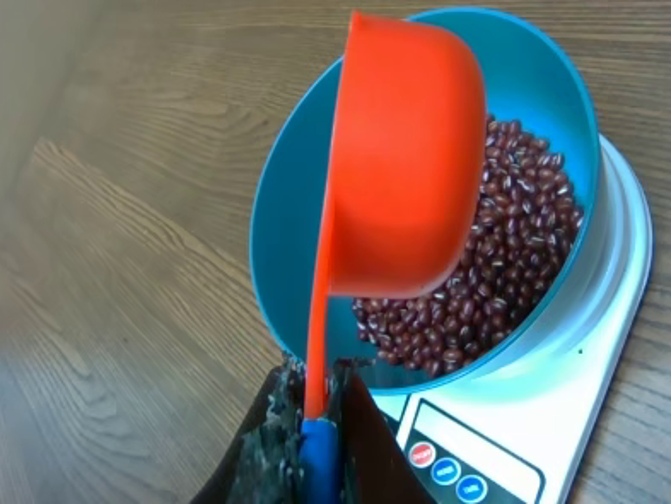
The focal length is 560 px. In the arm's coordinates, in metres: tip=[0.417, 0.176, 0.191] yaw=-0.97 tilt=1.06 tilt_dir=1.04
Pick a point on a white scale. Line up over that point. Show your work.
White scale: pixel (492, 433)
Going straight down, the gripper lands at: (610, 448)
Offset right in the image ≈ -0.044 m
Offset up in the image ≈ 0.007 m
Image right, in the arm's axes = (cos(yaw), sin(yaw)) = (cos(-0.97), sin(-0.97)) = (0.565, -0.825)
Image up, in the arm's axes = (-sin(yaw), cos(yaw)) = (0.825, 0.565)
Move = offset right * image right + offset up * image up = -0.044 * (0.565, -0.825) + 0.007 * (0.825, 0.565) = (-0.019, 0.040) m
Goal = tip + move = (0.417, 0.176) + (-0.019, 0.040) = (0.398, 0.216) m
Distance to move = sqrt((-0.019)^2 + 0.040^2) = 0.044 m
Lined up already (within 0.02 m)? 0.044 >= 0.02, so no
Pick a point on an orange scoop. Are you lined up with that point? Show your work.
Orange scoop: pixel (405, 202)
Going straight down, the gripper lands at: (610, 448)
Offset right in the image ≈ 0.021 m, ignoring height (the point only appears left of the landing spot because of the viewpoint)
Offset up in the image ≈ 0.028 m
Image right, in the arm's axes = (cos(yaw), sin(yaw)) = (cos(-0.97), sin(-0.97)) = (0.565, -0.825)
Image up, in the arm's axes = (-sin(yaw), cos(yaw)) = (0.825, 0.565)
Move = offset right * image right + offset up * image up = 0.021 * (0.565, -0.825) + 0.028 * (0.825, 0.565) = (0.035, -0.002) m
Goal = tip + move = (0.417, 0.176) + (0.035, -0.002) = (0.452, 0.174) m
Distance to move = sqrt(0.035^2 + (-0.002)^2) = 0.035 m
Lined up (within 0.02 m)? 0.035 >= 0.02, so no
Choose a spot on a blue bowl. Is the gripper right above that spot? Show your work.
Blue bowl: pixel (536, 94)
Going straight down, the gripper lands at: (610, 448)
Offset right in the image ≈ 0.013 m, ignoring height (the point only appears left of the landing spot because of the viewpoint)
Offset up in the image ≈ 0.143 m
Image right, in the arm's axes = (cos(yaw), sin(yaw)) = (cos(-0.97), sin(-0.97)) = (0.565, -0.825)
Image up, in the arm's axes = (-sin(yaw), cos(yaw)) = (0.825, 0.565)
Move = offset right * image right + offset up * image up = 0.013 * (0.565, -0.825) + 0.143 * (0.825, 0.565) = (0.125, 0.070) m
Goal = tip + move = (0.417, 0.176) + (0.125, 0.070) = (0.542, 0.246) m
Distance to move = sqrt(0.125^2 + 0.070^2) = 0.143 m
Lined up (within 0.02 m)? 0.143 >= 0.02, so no
